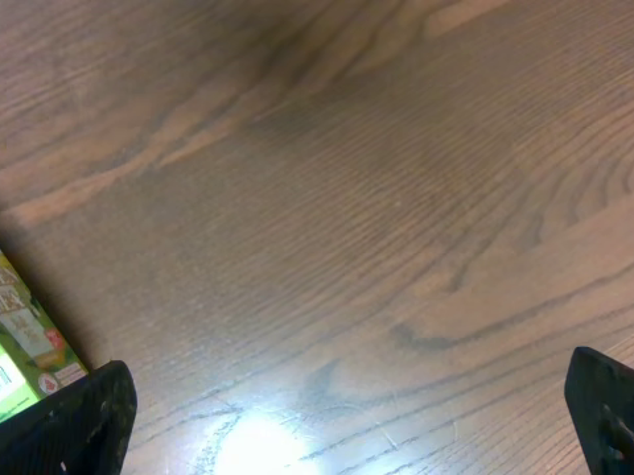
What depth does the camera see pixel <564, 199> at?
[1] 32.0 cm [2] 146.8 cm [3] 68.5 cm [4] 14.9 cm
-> [1]
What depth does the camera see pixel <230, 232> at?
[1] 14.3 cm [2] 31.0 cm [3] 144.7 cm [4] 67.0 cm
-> [2]
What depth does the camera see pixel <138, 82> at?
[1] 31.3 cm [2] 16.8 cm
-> [1]
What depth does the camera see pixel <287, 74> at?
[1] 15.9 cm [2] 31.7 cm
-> [2]
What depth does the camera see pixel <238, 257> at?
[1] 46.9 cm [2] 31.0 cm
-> [2]
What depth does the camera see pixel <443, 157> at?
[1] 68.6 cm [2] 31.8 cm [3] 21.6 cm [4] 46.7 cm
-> [2]
